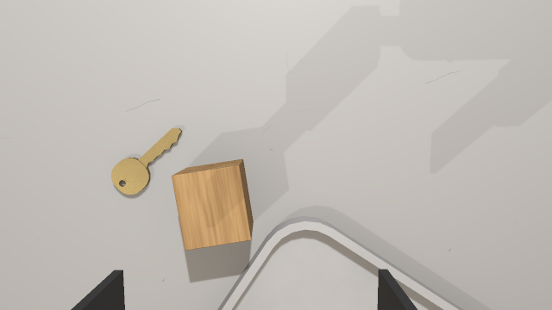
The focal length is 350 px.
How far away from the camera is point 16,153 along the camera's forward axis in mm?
206

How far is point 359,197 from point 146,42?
0.16 m

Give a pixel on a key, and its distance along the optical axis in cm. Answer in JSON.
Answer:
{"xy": [139, 168], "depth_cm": 20.5}

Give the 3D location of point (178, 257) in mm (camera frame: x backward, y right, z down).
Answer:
(-214, -60, 64)

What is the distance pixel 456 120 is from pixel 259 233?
0.458ft

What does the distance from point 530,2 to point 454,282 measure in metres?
0.18

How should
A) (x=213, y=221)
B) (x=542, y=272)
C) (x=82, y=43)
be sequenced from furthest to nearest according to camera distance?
(x=542, y=272)
(x=82, y=43)
(x=213, y=221)

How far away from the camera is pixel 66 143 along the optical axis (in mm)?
206

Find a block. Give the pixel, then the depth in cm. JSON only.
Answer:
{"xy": [213, 204], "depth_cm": 17.7}

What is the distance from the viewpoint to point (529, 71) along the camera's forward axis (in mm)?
211

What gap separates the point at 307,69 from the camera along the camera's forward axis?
20.7 cm

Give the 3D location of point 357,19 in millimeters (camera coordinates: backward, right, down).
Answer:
(-205, 48, -80)

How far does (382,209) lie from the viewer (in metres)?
0.22

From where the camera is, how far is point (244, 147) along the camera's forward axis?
21.0cm

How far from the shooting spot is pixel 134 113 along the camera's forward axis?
206 millimetres

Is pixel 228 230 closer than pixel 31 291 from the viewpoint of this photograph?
Yes

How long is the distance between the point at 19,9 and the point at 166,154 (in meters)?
0.12

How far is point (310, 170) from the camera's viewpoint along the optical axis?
212mm
